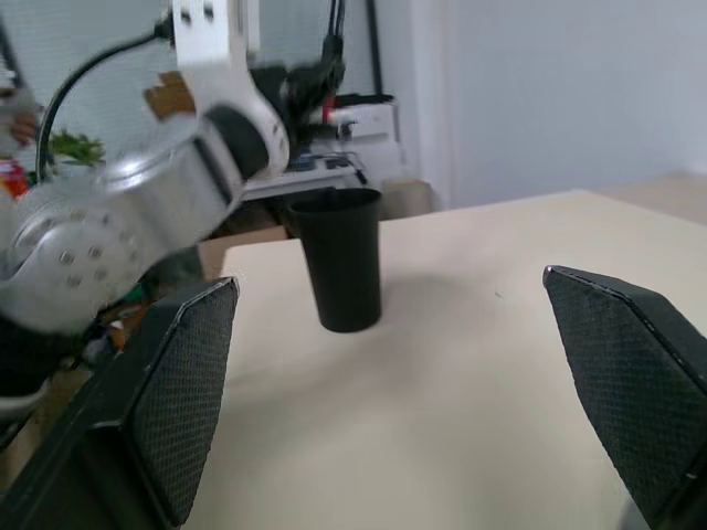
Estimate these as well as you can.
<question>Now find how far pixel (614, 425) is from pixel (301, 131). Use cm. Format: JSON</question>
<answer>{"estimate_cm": 27.1}</answer>
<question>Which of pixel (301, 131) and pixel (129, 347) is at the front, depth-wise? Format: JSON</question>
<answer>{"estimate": "pixel (129, 347)"}</answer>
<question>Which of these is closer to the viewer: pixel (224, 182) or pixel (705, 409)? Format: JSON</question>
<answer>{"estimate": "pixel (705, 409)"}</answer>
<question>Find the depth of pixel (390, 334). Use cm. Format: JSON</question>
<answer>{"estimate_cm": 38.2}</answer>
